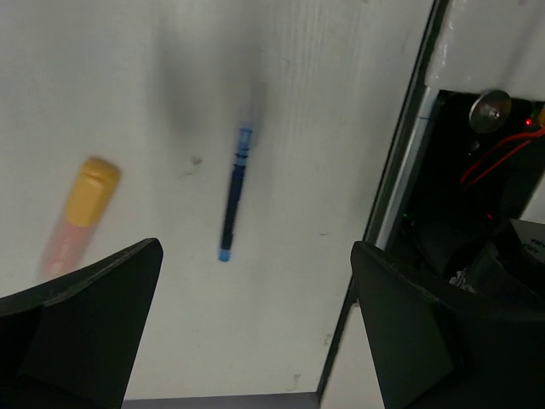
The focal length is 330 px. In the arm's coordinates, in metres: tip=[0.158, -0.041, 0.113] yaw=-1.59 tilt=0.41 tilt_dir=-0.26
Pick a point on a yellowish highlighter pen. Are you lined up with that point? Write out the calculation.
Yellowish highlighter pen: at (97, 179)
Where the gripper would land: (247, 170)
Gap right in the picture ≈ -0.098 m
Gap up in the picture ≈ 0.001 m
Picture right, in the arm's axes = (cos(yaw), sin(yaw)) = (cos(-1.59), sin(-1.59)) = (-0.019, -1.000)
Picture up, in the arm's axes = (-sin(yaw), cos(yaw)) = (1.000, -0.019)
Move = gap right × picture right + gap up × picture up = -0.098 × (-0.019, -1.000) + 0.001 × (1.000, -0.019) = (0.003, 0.098) m
Target = tip + move = (0.158, -0.041) + (0.003, 0.098) = (0.161, 0.057) m
Distance to move = √(0.003² + 0.098²) = 0.098 m
Lined up (within 0.02 m)? 0.098 ≥ 0.02, so no
